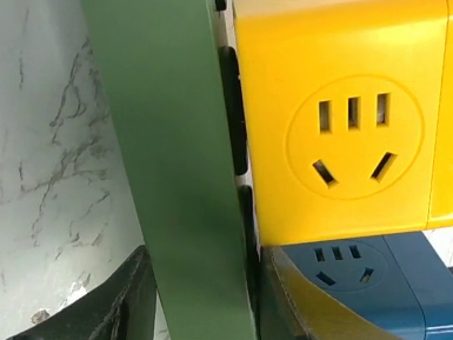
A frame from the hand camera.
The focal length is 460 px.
Measure the sideways offset of the green power strip @ x=164, y=148 from the jaws. -> left by 1.0 cm
What's the distance from my viewpoint to the green power strip @ x=164, y=148? -> ~11.4 cm
